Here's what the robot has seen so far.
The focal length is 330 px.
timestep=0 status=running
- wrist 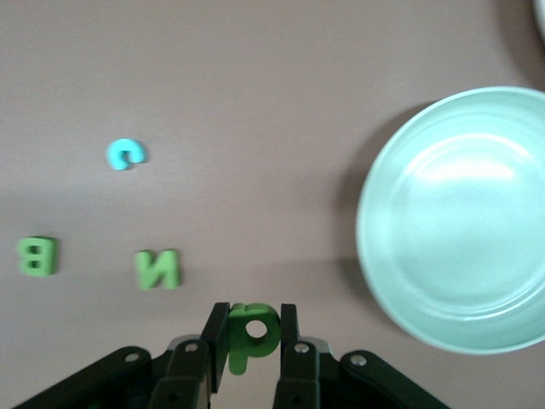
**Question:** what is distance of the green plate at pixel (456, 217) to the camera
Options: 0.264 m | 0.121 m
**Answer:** 0.264 m

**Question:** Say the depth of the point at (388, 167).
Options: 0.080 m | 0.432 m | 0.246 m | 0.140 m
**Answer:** 0.246 m

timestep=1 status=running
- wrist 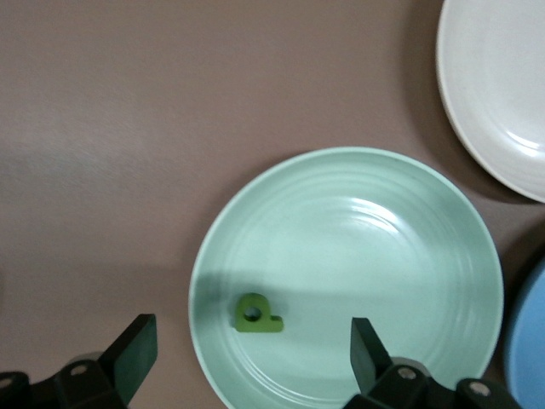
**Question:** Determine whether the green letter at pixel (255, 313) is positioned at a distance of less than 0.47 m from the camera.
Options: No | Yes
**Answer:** Yes

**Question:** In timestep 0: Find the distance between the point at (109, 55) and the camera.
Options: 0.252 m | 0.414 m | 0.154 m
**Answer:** 0.252 m

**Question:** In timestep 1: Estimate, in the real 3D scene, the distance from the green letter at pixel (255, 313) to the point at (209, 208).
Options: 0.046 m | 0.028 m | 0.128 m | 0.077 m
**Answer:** 0.077 m

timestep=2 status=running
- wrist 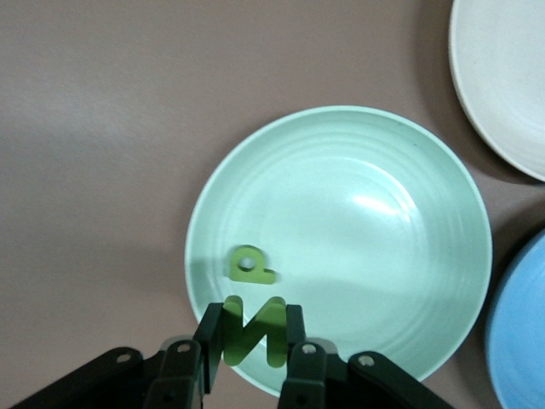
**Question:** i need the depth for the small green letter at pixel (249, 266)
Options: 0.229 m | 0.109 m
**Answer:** 0.229 m

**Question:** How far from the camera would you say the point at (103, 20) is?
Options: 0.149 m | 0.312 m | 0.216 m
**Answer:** 0.216 m

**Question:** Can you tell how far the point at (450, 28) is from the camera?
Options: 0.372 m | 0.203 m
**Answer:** 0.203 m

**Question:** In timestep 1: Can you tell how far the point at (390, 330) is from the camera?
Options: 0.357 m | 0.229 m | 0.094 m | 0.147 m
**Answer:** 0.229 m

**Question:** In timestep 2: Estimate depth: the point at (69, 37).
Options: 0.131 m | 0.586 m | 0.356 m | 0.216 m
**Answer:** 0.216 m

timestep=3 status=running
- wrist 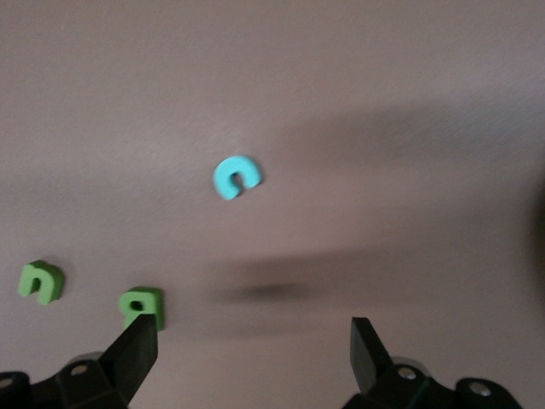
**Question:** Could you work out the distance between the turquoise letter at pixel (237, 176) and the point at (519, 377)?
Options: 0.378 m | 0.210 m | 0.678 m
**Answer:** 0.210 m

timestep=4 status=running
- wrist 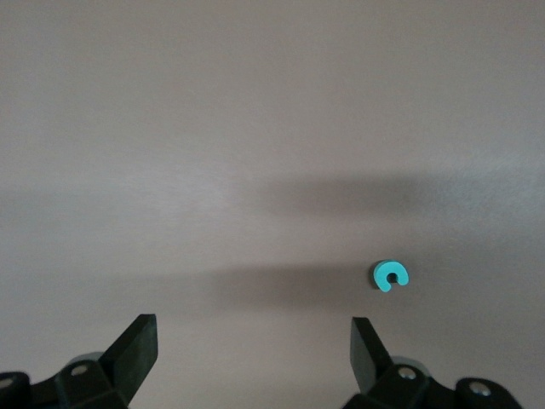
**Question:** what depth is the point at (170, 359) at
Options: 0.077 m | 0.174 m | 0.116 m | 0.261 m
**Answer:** 0.261 m

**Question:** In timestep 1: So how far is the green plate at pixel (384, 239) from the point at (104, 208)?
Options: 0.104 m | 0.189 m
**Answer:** 0.189 m

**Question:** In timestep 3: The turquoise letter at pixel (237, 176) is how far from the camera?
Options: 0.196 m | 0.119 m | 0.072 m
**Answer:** 0.196 m

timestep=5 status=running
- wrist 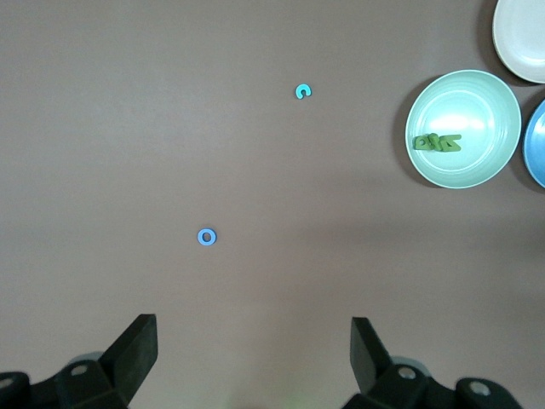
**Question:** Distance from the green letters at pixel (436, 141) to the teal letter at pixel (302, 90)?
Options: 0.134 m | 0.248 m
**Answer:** 0.248 m

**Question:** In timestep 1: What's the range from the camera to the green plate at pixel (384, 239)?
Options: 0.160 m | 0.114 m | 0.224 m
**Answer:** 0.224 m

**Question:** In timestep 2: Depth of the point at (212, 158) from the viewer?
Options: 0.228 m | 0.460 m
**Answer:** 0.228 m

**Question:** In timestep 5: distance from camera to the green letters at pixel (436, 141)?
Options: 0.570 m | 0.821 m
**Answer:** 0.570 m

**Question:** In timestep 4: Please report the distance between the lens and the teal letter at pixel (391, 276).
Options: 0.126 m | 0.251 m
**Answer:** 0.251 m

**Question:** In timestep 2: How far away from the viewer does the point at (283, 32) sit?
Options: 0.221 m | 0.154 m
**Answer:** 0.221 m

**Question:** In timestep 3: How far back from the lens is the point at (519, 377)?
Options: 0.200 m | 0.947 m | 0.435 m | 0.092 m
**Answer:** 0.200 m

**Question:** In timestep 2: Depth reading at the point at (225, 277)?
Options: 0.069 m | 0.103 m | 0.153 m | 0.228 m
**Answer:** 0.228 m

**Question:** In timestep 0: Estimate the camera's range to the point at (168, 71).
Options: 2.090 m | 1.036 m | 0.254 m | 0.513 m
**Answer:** 0.254 m

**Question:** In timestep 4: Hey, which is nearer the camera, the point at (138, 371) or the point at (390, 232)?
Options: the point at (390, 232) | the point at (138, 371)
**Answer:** the point at (138, 371)

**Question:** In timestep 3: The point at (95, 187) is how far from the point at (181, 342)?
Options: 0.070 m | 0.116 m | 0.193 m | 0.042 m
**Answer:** 0.116 m

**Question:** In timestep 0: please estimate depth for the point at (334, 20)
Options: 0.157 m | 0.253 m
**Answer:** 0.253 m

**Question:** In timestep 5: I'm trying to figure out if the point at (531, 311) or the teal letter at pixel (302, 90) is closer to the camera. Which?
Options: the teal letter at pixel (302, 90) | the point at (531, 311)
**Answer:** the teal letter at pixel (302, 90)

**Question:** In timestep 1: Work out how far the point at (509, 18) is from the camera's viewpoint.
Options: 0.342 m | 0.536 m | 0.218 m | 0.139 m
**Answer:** 0.218 m

